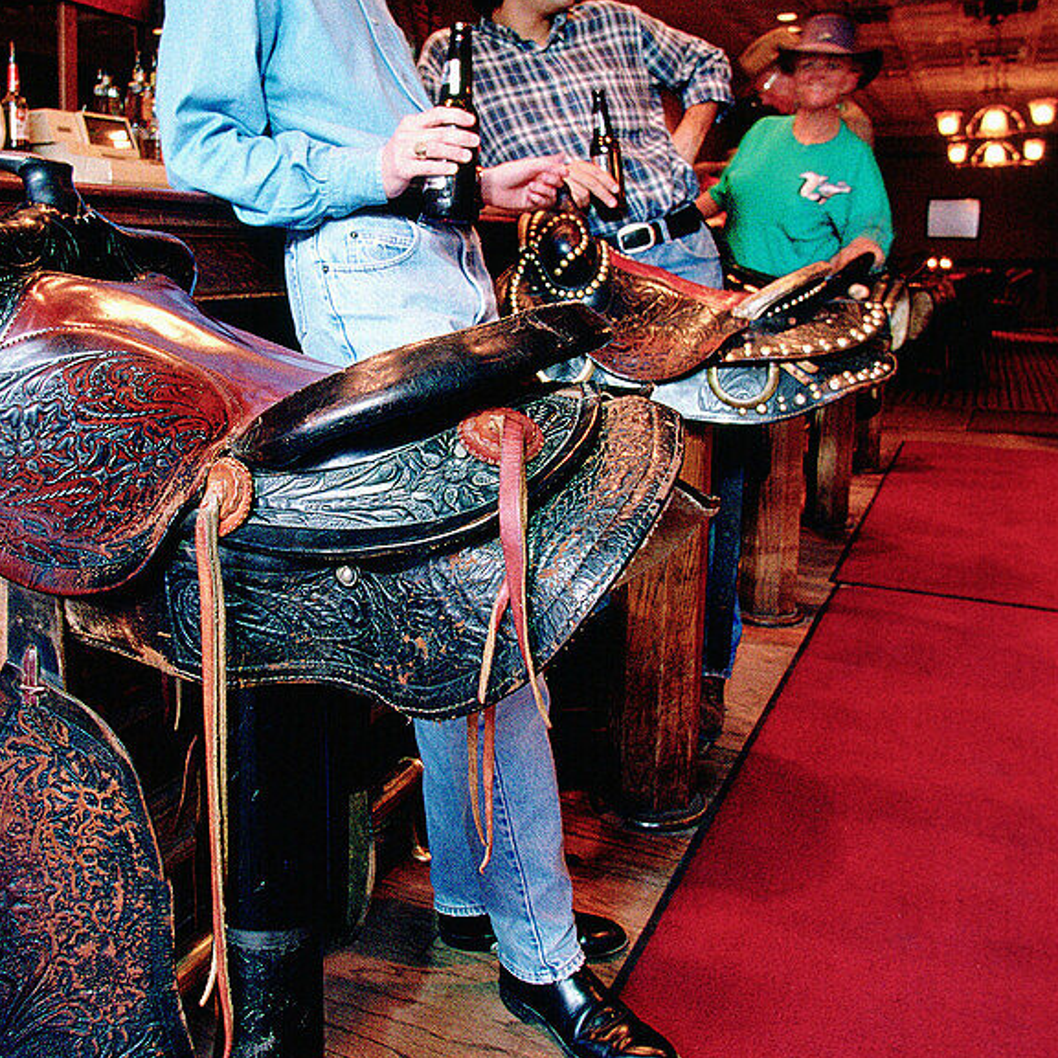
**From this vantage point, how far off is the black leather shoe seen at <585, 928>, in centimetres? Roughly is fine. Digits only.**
164

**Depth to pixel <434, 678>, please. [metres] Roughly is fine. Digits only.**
0.90

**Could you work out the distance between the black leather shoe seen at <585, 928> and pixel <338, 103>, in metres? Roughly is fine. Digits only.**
1.07

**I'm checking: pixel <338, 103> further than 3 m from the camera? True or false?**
false

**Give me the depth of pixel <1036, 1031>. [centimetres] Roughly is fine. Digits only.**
151

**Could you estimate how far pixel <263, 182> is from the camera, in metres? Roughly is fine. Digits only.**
1.40

